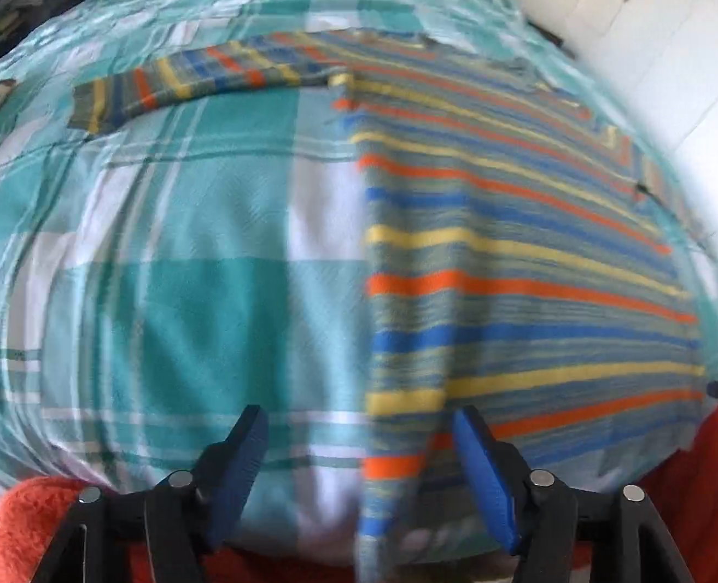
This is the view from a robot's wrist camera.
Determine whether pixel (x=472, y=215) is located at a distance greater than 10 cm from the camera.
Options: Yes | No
Yes
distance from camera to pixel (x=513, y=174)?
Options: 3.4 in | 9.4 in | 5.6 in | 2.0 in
9.4 in
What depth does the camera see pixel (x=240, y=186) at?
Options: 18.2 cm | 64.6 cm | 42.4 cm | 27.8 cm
18.2 cm
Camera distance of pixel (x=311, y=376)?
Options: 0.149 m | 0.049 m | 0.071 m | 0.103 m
0.149 m
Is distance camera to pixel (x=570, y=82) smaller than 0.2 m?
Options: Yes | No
No
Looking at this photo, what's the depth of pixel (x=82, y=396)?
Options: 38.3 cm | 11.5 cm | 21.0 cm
11.5 cm
